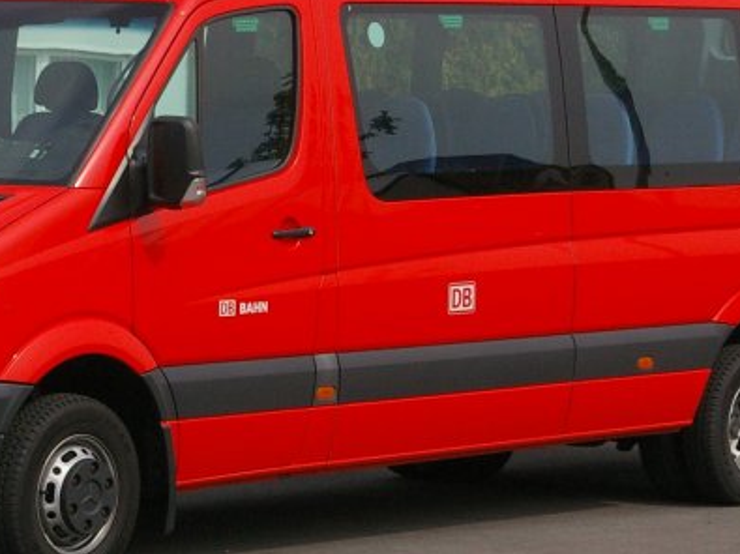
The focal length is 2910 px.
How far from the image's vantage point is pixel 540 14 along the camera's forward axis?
43.7ft

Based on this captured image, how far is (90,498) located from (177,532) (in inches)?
71.7

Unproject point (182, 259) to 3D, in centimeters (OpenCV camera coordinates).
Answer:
(-73, -7, 1136)

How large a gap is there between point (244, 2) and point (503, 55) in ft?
5.39

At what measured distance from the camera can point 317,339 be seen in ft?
39.2

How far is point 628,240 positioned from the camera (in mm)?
13421

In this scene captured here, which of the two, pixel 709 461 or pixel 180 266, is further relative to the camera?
pixel 709 461

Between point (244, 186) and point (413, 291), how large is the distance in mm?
1043

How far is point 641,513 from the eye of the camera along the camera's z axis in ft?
45.5

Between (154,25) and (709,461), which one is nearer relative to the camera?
(154,25)

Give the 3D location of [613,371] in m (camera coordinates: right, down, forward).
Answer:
(1.11, 0.43, 13.33)

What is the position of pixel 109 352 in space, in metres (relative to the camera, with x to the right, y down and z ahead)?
(-0.99, 0.29, 11.05)

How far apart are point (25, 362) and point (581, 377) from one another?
3295mm

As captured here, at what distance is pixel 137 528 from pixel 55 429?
6.28 ft

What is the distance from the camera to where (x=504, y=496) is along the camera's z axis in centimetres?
1454

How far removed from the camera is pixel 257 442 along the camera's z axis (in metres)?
11.8

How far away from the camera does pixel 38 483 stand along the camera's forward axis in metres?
10.9

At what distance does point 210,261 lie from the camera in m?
11.5

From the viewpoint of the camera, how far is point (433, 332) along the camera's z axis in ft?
40.9

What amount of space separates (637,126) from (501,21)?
97 centimetres
